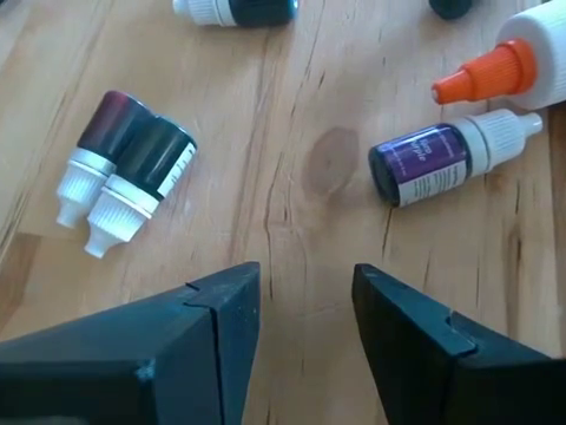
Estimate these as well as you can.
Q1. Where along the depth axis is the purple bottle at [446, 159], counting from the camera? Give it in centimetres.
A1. approximately 11 centimetres

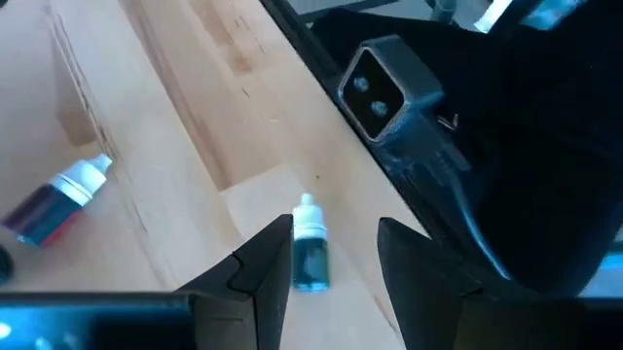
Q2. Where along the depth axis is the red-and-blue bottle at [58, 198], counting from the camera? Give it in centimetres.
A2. approximately 14 centimetres

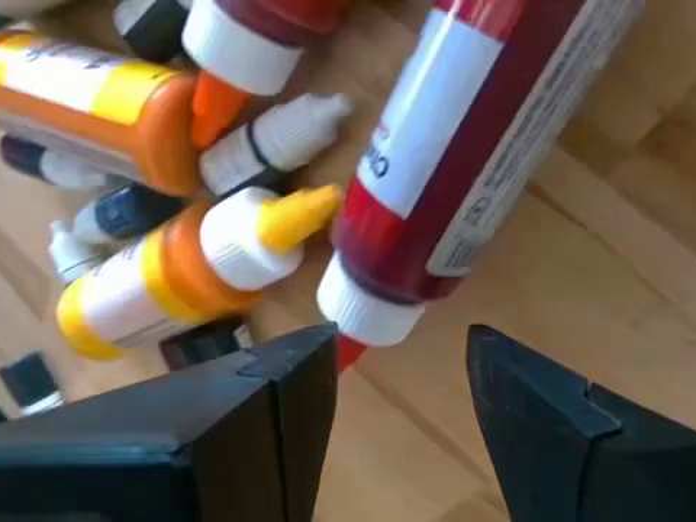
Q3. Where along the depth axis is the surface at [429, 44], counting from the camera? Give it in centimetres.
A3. approximately 9 centimetres

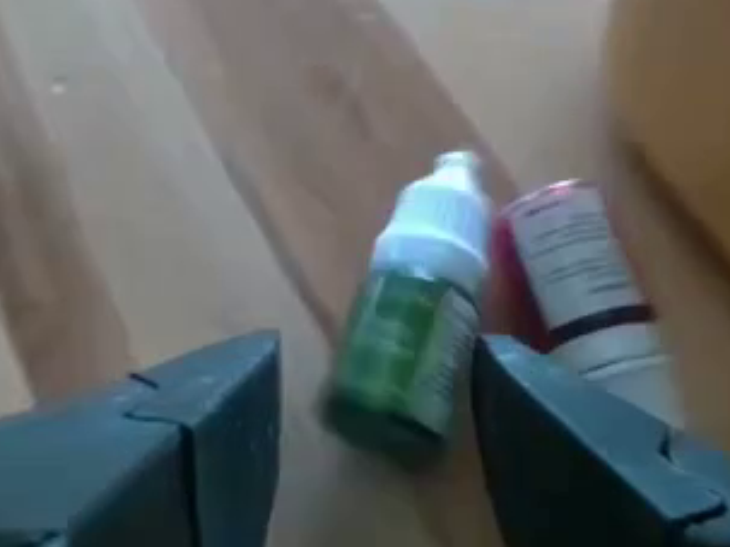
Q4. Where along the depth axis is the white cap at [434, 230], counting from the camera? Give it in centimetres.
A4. approximately 11 centimetres

